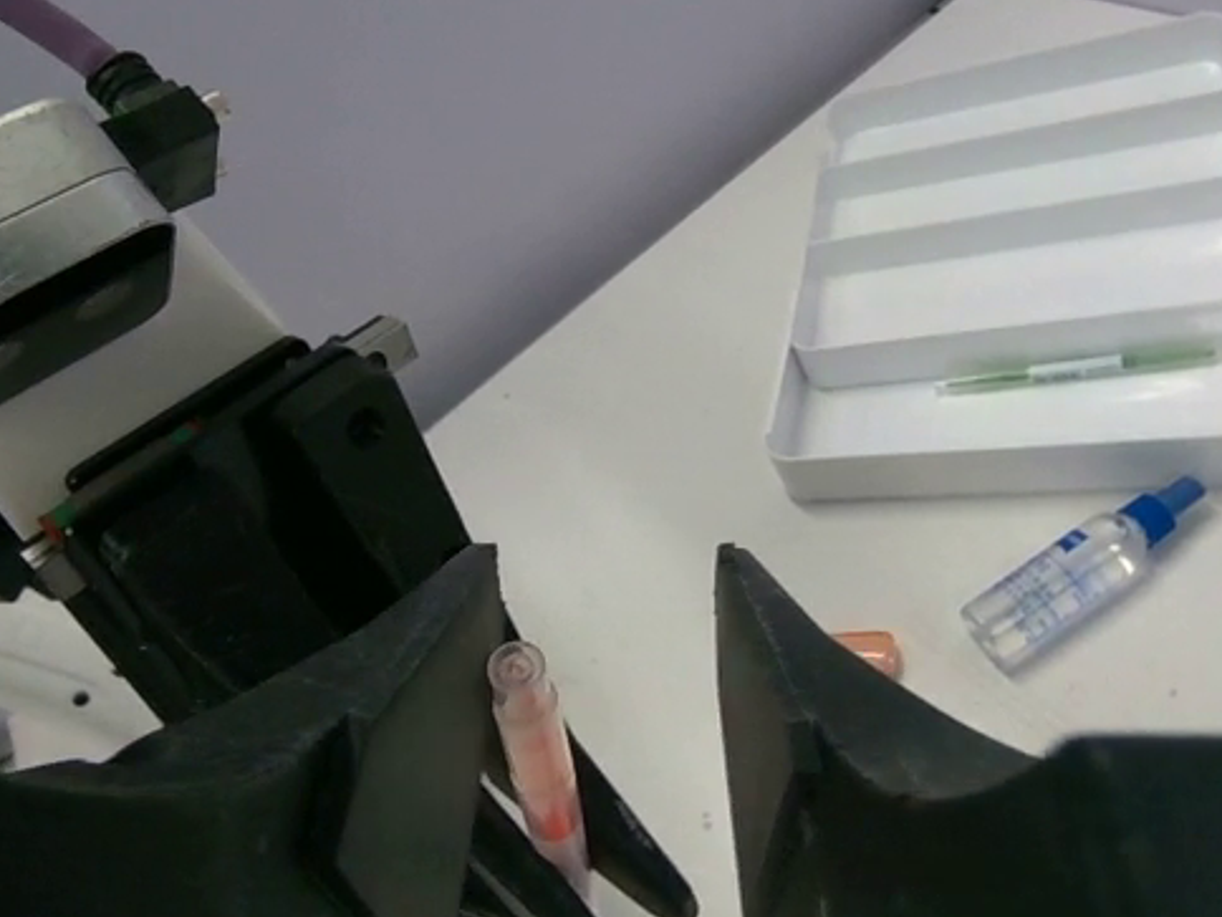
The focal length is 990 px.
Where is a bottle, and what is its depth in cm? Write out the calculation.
Pixel: (1056, 589)
Edges: (981, 644), (1203, 486)
Apparent size = sqrt((1203 - 981)**2 + (644 - 486)**2) = 272 px
Actual size ~ 12.9 cm
Depth = focal length * actual size / apparent size = 990 * 12.9 / 272 = 47.0 cm
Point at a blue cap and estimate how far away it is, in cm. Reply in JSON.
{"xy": [1157, 511], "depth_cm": 46.2}
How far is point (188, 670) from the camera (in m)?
0.173
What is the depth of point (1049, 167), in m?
0.659
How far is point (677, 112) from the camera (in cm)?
79.7
